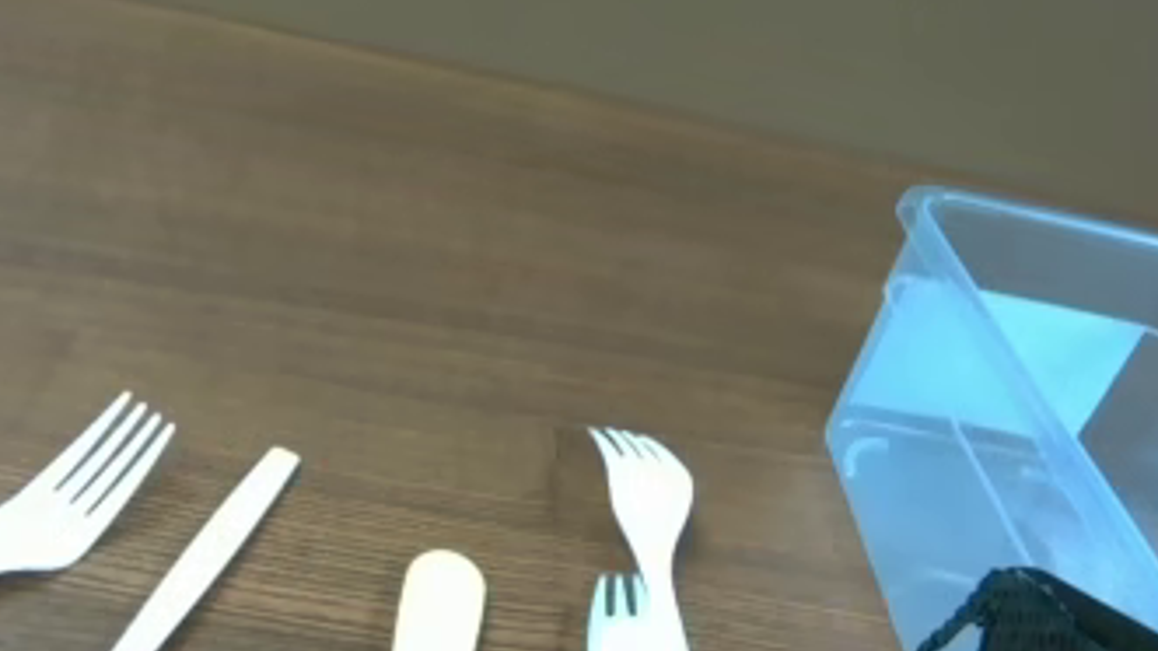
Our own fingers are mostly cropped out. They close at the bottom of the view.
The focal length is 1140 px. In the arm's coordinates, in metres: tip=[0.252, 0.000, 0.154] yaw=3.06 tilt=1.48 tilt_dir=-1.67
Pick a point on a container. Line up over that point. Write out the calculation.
Container: at (1114, 428)
Going straight down, the gripper lands: below the picture
Offset right in the picture ≈ 0.288 m
Offset up in the picture ≈ 0.254 m
Picture right, in the arm's axes = (cos(yaw), sin(yaw)) = (cos(3.06), sin(3.06)) = (-0.997, 0.082)
Picture up, in the arm's axes = (-sin(yaw), cos(yaw)) = (-0.082, -0.997)
Move = offset right × picture right + offset up × picture up = 0.288 × (-0.997, 0.082) + 0.254 × (-0.082, -0.997) = (-0.308, -0.230) m
New position = tip + move = (0.252, 0.000) + (-0.308, -0.230) = (-0.056, -0.230) m
Distance to move = √((-0.308)² + (-0.230)²) = 0.384 m
Already lined up (within 0.02 m)? 0.384 ≥ 0.02, so no
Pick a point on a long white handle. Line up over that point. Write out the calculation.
Long white handle: at (236, 519)
Going straight down, the gripper lands: below the picture
Offset right in the picture ≈ -0.020 m
Offset up in the picture ≈ 0.166 m
Picture right, in the arm's axes = (cos(yaw), sin(yaw)) = (cos(3.06), sin(3.06)) = (-0.997, 0.082)
Picture up, in the arm's axes = (-sin(yaw), cos(yaw)) = (-0.082, -0.997)
Move = offset right × picture right + offset up × picture up = -0.020 × (-0.997, 0.082) + 0.166 × (-0.082, -0.997) = (0.006, -0.167) m
New position = tip + move = (0.252, 0.000) + (0.006, -0.167) = (0.258, -0.167) m
Distance to move = √(0.006² + (-0.167)²) = 0.167 m
Already lined up (within 0.02 m)? 0.167 ≥ 0.02, so no
